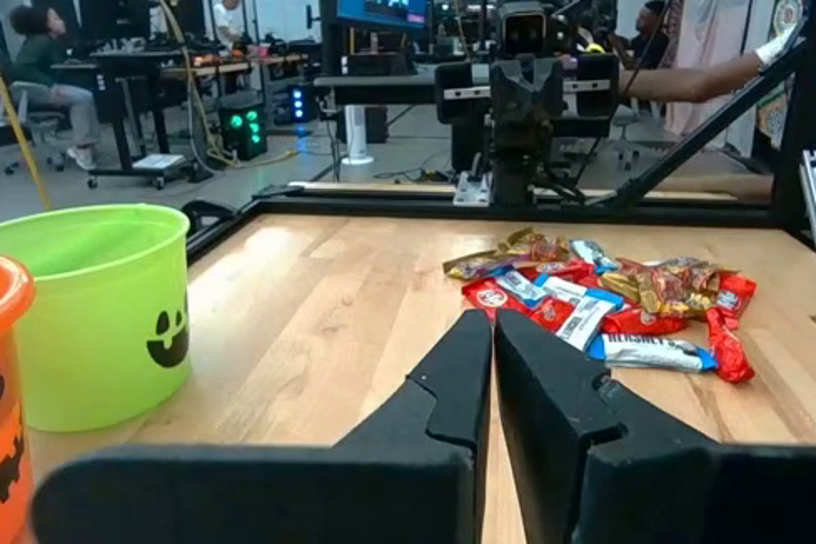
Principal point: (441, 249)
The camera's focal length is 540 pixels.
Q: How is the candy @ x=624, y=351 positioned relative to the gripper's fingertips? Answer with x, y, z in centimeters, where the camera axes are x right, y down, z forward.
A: (13.1, 6.0, 30.5)
